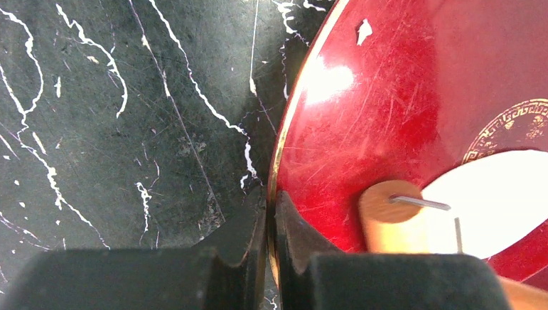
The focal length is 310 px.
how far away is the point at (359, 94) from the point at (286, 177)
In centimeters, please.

Approximately 4.9 cm.

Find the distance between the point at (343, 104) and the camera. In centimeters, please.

It's roughly 13.4 cm from the lens.

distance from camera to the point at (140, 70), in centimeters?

11.3 cm or so.

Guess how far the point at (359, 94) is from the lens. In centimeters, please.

Looks like 13.4 cm.

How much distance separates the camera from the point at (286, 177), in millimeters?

It's 143 mm away.

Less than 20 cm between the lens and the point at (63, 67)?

yes

